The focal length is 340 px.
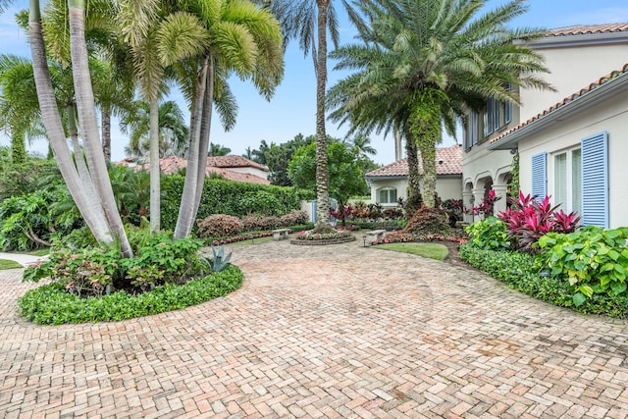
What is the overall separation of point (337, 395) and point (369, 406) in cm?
33

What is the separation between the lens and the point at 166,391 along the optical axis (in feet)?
10.8

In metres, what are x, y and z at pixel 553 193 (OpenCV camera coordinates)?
(5.92, -0.39, 8.31)

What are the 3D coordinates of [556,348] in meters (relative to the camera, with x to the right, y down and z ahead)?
(2.85, 1.64, 3.96)

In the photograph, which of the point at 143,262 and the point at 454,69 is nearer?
the point at 143,262

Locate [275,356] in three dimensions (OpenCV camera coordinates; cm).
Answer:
(-46, 174, 398)

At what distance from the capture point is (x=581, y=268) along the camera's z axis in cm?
496

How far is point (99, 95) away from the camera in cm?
941

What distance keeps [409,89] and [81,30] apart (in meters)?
12.0

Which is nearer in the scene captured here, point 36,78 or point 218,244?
point 36,78

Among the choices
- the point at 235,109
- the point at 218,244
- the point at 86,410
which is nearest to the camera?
the point at 86,410

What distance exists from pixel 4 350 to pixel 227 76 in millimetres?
7961

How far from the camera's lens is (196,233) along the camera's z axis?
16.0 meters

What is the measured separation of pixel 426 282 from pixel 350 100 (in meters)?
8.83

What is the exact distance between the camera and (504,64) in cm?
1164

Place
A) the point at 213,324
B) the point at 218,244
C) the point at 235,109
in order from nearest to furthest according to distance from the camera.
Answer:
the point at 213,324, the point at 235,109, the point at 218,244

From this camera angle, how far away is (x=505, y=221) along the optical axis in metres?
8.41

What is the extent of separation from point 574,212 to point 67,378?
9.26 metres

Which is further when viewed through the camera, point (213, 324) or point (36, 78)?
point (36, 78)

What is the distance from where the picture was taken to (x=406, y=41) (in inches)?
471

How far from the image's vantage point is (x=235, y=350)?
13.7ft

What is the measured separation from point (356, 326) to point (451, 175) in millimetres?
20066

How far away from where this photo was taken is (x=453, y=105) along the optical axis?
1683cm
